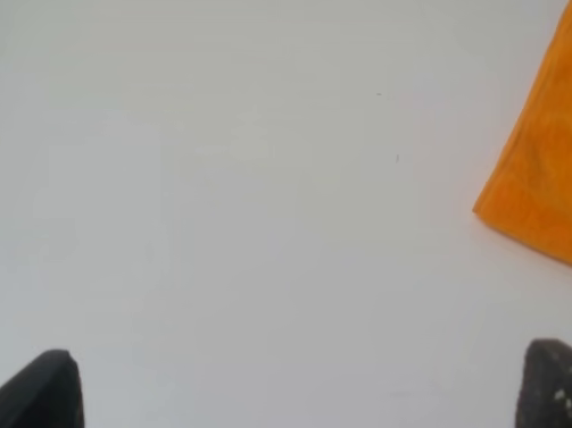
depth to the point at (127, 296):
43 cm
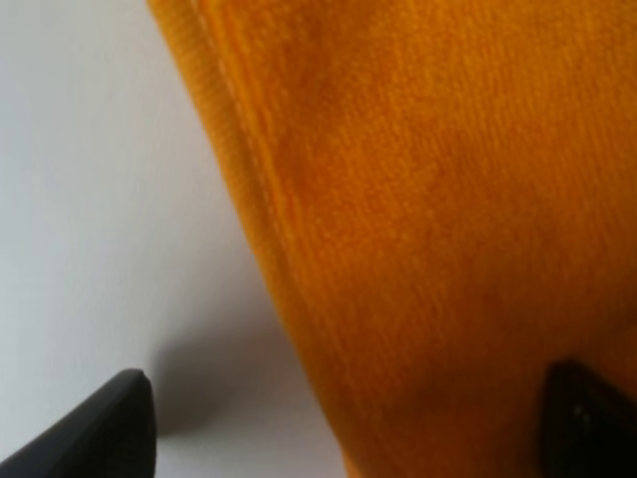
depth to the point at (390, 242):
11 cm
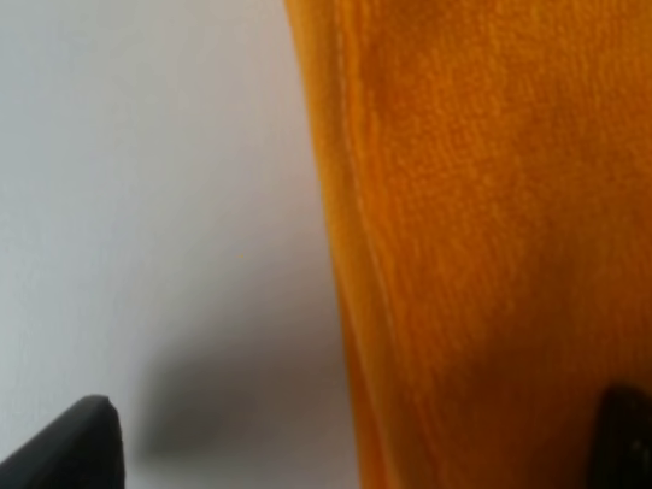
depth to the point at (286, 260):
13 cm
